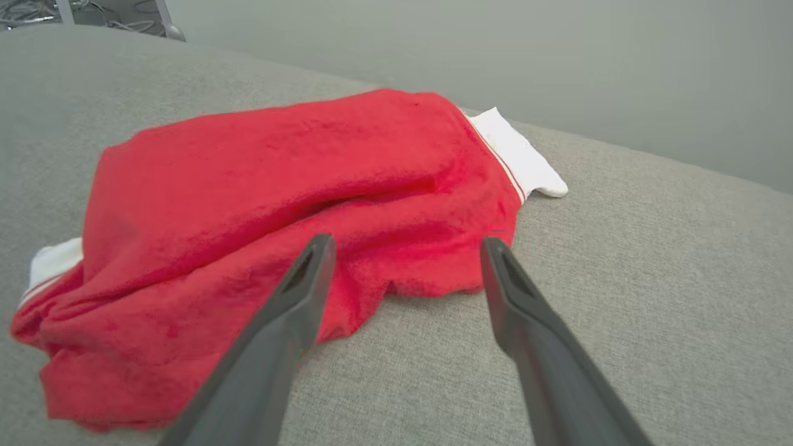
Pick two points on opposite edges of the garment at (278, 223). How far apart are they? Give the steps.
True span ≈ 35.5 cm
Edge pixels: (14, 337), (508, 124)
Span in pixels = √((508 − 14)² + (337 − 124)²) = 538 px
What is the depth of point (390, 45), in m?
0.58
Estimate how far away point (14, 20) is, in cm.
110.5
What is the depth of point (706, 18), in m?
0.40
